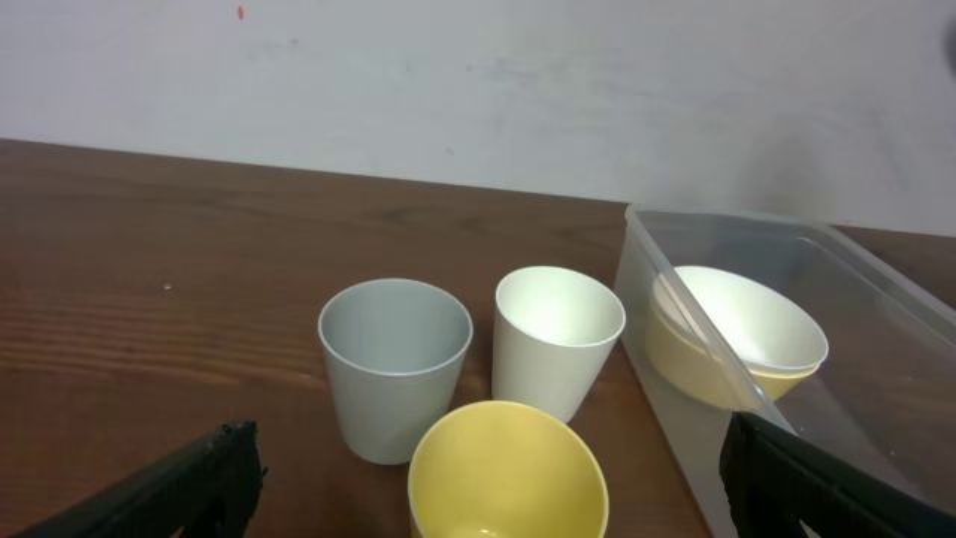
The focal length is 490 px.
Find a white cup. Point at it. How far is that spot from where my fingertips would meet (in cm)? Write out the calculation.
Where the fingertips would meet: pixel (477, 441), depth ≈ 9.5 cm
White cup: pixel (559, 316), depth ≈ 32.2 cm
Ahead = object depth - fingertip depth = 32.2 - 9.5 = 22.7 cm
Right of the fingertips ≈ 5.2 cm
Down from the fingertips ≈ -0.3 cm
Distance = √(ahead² + right² + down²) = √(22.7² + 5.2² + (-0.3)²) = 23.3 cm
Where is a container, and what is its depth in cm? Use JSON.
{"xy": [871, 408], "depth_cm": 34.4}
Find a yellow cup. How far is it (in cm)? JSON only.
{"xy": [505, 478], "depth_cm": 22.6}
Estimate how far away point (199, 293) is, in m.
0.375
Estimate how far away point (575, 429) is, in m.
0.313
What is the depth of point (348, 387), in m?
0.234
